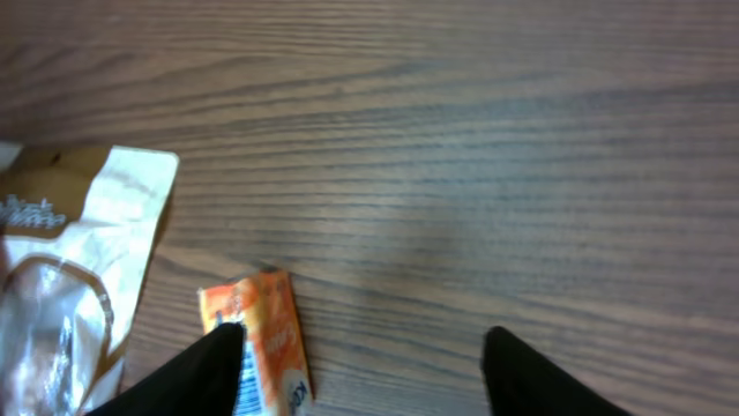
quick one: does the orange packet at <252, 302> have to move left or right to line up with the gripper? Right.
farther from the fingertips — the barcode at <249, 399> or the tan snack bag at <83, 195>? The tan snack bag.
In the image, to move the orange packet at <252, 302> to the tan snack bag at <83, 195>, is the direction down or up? Up.
